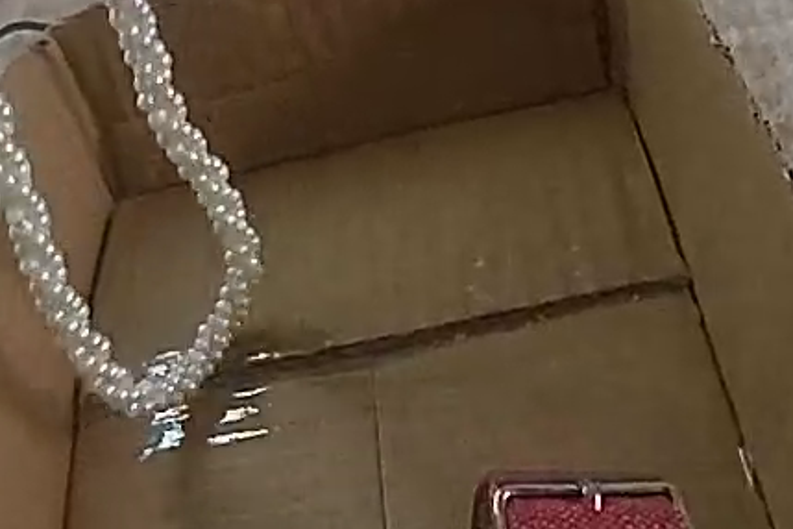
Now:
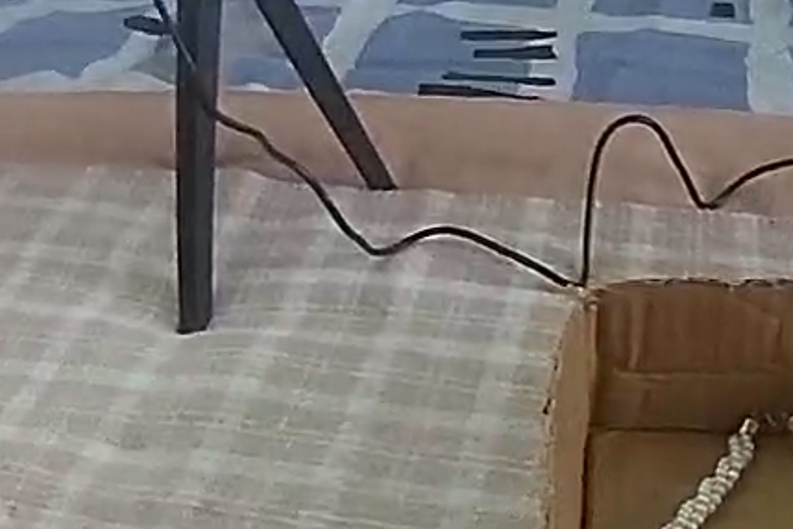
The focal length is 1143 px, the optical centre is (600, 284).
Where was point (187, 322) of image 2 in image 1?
out of view
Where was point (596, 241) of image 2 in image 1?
out of view
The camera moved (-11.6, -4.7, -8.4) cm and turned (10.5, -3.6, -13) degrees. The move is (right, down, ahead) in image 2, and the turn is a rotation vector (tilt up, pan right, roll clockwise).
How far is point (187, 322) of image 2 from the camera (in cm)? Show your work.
In image 1: out of view, so can't triangulate
Depth ≈ 46.1 cm
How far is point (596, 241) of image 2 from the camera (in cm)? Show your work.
In image 1: out of view, so can't triangulate
Depth ≈ 51.7 cm
